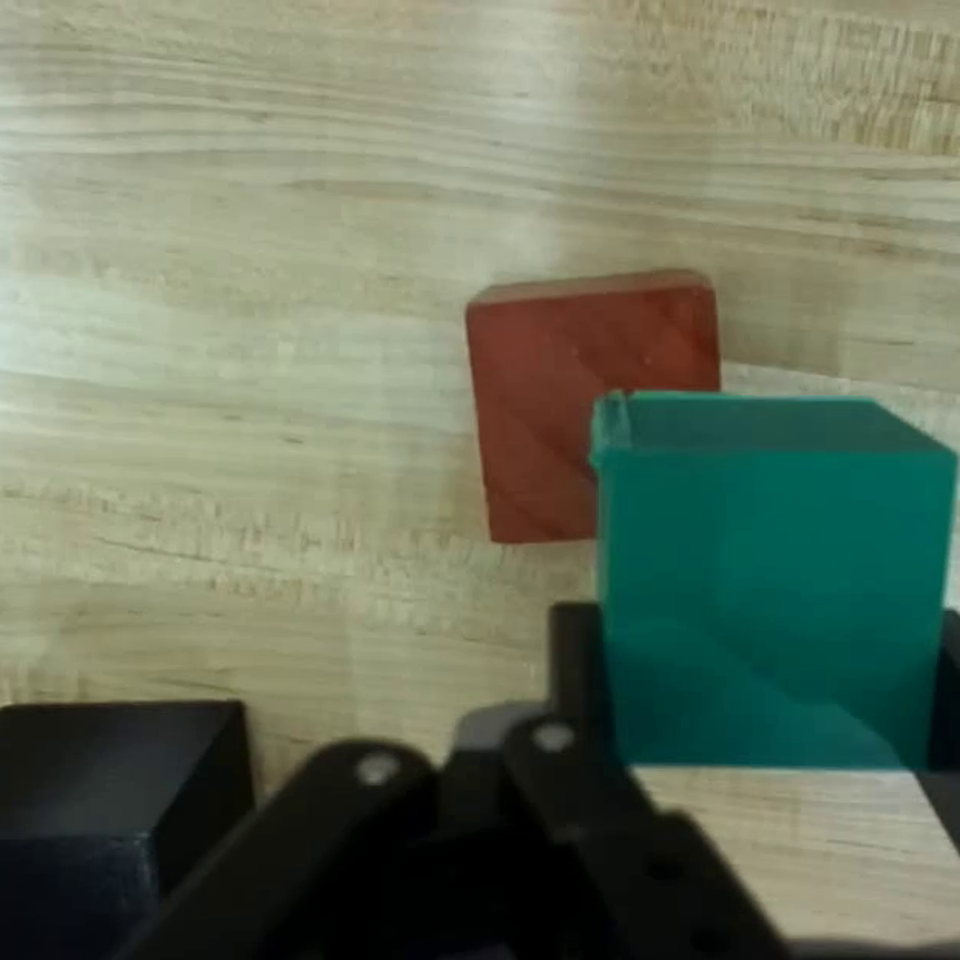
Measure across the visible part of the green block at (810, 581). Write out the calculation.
Real span ≈ 4.5 cm
Edges: (598, 577), (945, 585)
Span in the image = √((945 − 598)² + (585 − 577)²) = 347 px
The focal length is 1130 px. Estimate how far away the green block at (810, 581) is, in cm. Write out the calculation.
Distance from the camera = focal length × real span / span in the image = 1130 × 4.5 / 347 = 14.7 cm
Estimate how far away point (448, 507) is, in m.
0.286
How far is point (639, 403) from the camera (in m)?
0.180
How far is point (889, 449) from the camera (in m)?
0.146
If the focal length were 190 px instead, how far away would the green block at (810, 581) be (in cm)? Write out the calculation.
Distance from the camera = focal length × real span / span in the image = 190 × 4.5 / 347 = 2.5 cm
